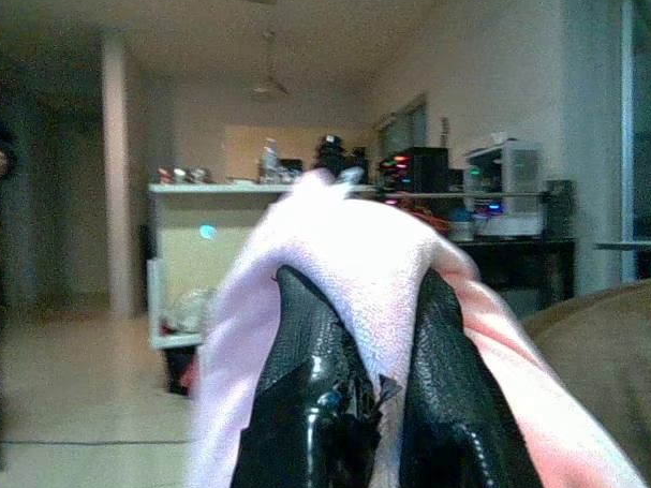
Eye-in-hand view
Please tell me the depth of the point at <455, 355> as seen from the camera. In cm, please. 6.3 centimeters
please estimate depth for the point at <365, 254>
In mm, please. 78 millimeters
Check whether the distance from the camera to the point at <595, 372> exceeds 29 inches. nope
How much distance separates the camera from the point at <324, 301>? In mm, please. 70 millimeters
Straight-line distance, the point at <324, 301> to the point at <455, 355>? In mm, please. 21 millimeters
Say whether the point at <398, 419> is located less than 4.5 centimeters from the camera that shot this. nope
